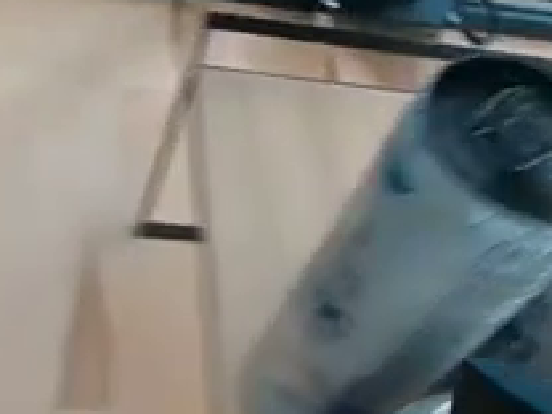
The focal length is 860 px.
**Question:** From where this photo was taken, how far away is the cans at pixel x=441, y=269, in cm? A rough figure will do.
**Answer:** 23 cm, roughly.

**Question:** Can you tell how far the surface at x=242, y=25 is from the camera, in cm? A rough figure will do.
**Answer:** Estimated at 69 cm.

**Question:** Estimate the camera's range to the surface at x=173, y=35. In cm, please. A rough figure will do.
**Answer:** Close to 66 cm.

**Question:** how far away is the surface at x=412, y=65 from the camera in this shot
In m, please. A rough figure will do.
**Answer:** Its depth is about 0.72 m.

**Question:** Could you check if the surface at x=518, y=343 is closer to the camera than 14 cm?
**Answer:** No

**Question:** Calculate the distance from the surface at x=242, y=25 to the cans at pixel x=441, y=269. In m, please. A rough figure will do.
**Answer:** Around 0.49 m, point to point.

